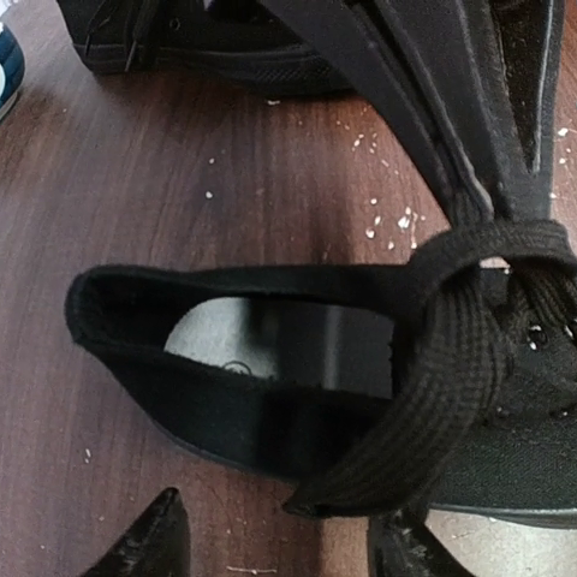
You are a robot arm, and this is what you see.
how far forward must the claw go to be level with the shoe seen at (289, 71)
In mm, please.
151 mm ahead.
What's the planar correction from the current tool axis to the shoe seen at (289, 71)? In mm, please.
Shift 5 mm right and 117 mm up.
